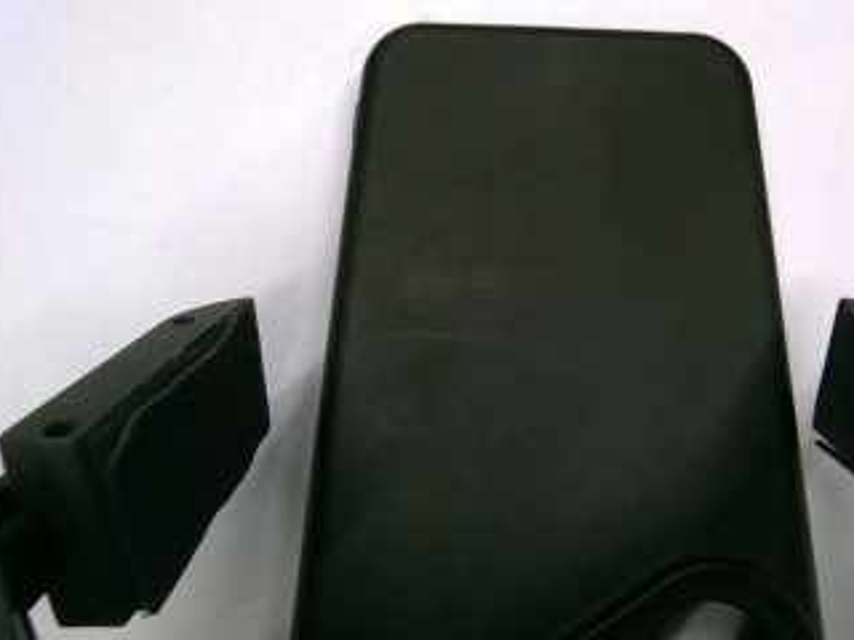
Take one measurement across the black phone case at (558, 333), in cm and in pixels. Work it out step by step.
Physical size ≈ 7.7 cm
Endpoints: (332, 333), (783, 333)
Apparent size = 783 − 332 = 451 px
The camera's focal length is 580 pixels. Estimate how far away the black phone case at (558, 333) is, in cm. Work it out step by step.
Distance = focal length × physical size / apparent size = 580 × 7.7 / 451 = 9.9 cm
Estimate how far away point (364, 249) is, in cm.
10.2
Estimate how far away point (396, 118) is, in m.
0.110
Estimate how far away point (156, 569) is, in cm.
6.2
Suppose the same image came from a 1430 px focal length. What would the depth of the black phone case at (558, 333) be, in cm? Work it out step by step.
Distance = focal length × physical size / apparent size = 1430 × 7.7 / 451 = 24.4 cm
